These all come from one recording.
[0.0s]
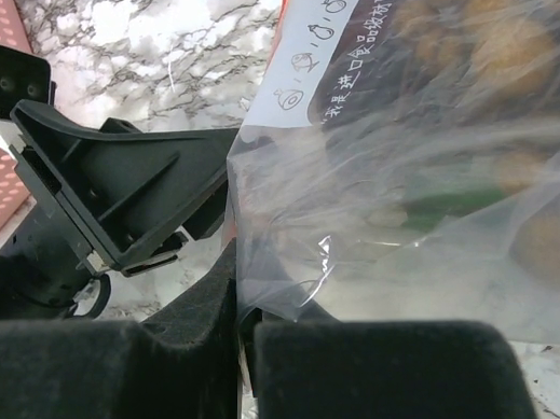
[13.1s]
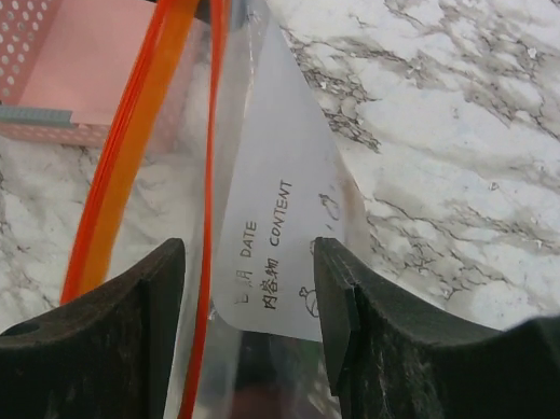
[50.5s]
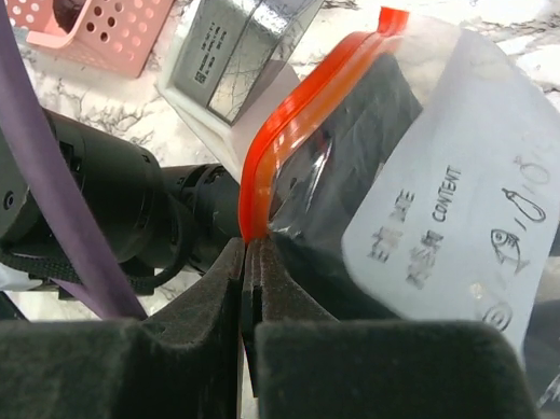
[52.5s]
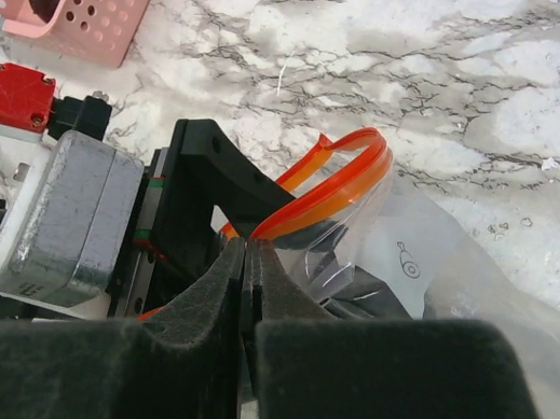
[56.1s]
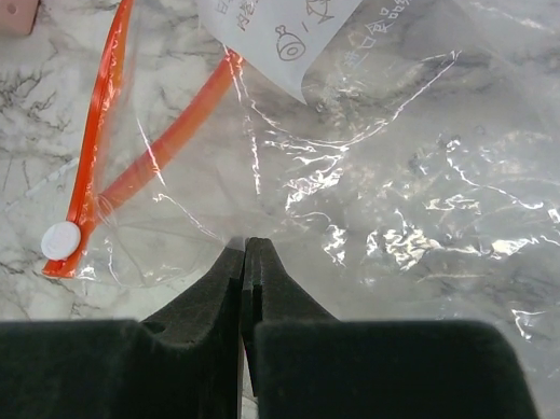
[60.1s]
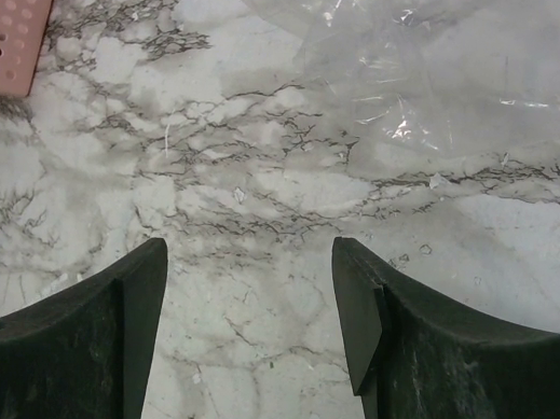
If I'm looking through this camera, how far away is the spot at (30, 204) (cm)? about 37.7 cm
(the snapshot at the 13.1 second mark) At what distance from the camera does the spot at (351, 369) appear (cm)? about 9.6 cm
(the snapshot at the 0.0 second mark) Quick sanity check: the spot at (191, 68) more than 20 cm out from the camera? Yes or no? yes
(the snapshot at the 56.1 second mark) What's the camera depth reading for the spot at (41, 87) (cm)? about 34.5 cm
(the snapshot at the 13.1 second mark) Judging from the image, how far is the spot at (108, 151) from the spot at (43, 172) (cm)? about 35.1 cm
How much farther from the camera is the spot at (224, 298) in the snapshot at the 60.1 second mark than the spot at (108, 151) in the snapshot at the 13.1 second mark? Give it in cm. 14.7 cm
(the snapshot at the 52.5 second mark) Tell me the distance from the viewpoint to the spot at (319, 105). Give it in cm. about 31.5 cm
